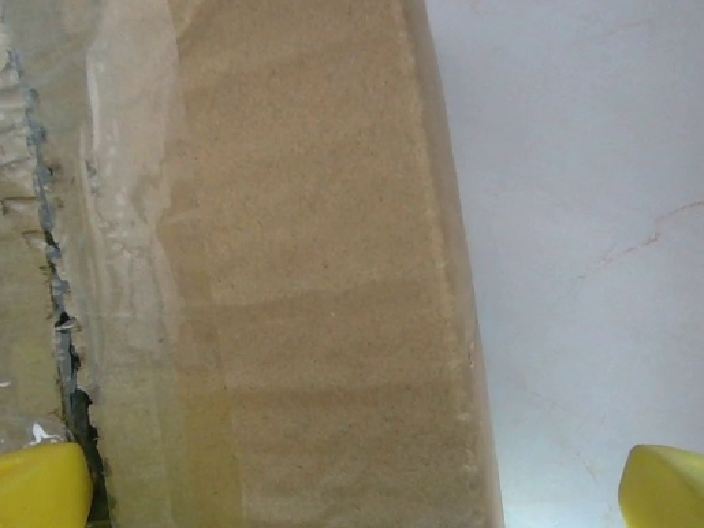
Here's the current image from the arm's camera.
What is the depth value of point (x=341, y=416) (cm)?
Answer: 8 centimetres
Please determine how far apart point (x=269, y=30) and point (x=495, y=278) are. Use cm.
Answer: 17 centimetres
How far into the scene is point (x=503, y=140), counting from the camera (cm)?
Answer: 23 centimetres
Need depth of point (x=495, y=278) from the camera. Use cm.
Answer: 23 centimetres
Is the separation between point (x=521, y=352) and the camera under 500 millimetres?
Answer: Yes
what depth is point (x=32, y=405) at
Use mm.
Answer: 92 millimetres
